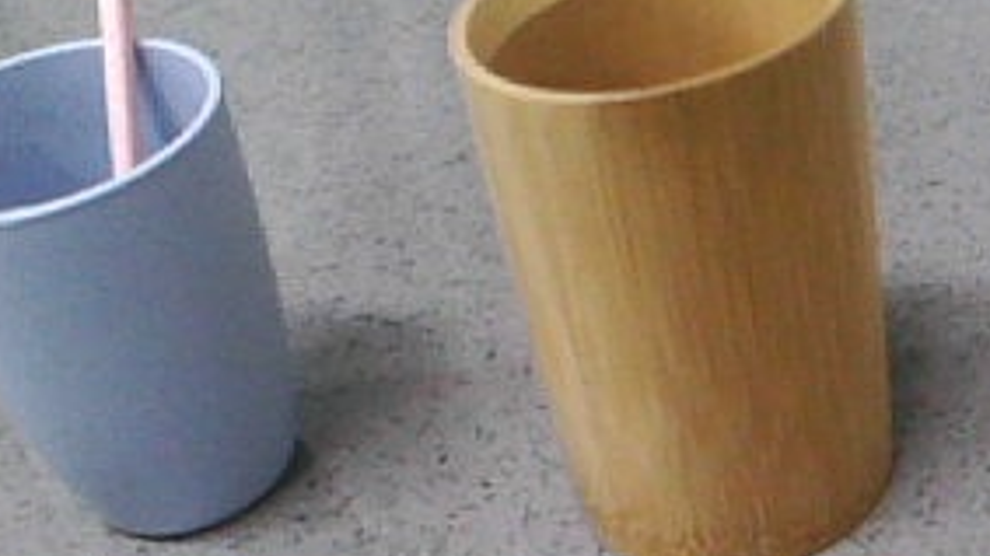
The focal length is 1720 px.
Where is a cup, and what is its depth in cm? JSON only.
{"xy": [110, 298], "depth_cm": 36.9}
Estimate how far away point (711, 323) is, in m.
0.34
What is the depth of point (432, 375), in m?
0.47
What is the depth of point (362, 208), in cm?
54.2
